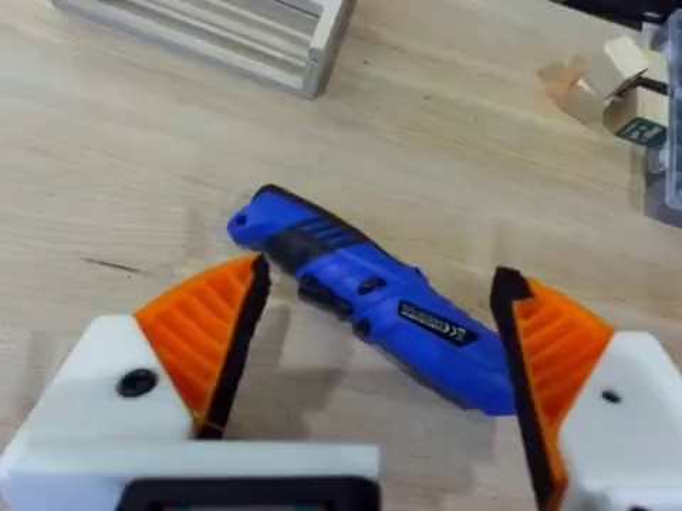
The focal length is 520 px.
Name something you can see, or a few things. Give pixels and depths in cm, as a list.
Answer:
- wooden table (37, 169): 32.1 cm
- blue pen-shaped electric screwdriver (371, 301): 28.9 cm

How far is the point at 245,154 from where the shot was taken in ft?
1.15

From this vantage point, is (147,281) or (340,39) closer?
(147,281)

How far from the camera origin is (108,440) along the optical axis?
134mm

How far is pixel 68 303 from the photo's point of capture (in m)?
0.30

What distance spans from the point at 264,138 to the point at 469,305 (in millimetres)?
179

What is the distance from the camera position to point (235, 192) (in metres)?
0.34

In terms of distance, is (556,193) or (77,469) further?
(556,193)

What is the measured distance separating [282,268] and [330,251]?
0.127 ft

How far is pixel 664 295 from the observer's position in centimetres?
37.8

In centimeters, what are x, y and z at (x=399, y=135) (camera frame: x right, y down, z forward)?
(4.3, -8.8, 37.7)

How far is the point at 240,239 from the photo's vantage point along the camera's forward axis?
0.32m

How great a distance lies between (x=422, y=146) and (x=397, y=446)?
0.21 m

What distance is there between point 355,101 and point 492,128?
4.25 inches

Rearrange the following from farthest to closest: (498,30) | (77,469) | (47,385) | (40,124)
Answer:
(498,30) → (40,124) → (47,385) → (77,469)

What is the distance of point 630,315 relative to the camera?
36.8 centimetres

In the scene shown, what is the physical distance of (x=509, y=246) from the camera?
36.6cm

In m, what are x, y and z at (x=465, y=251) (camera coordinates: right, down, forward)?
(0.087, -0.003, 0.358)
